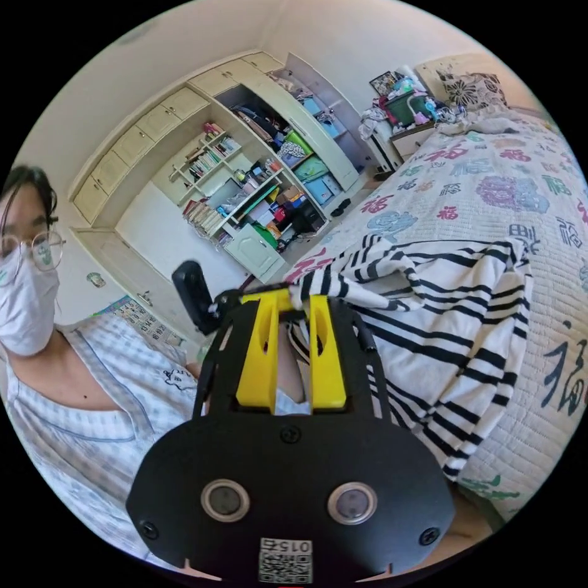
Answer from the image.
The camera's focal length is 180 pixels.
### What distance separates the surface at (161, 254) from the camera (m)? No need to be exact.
Close to 2.2 meters.

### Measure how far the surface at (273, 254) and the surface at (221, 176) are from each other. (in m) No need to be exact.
They're about 1.4 meters apart.

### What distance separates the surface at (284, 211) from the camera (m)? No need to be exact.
2.3 meters, roughly.

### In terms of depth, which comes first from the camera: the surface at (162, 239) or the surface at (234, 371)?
That's the surface at (234, 371).

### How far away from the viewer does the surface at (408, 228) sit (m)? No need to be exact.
0.3 meters from the camera.

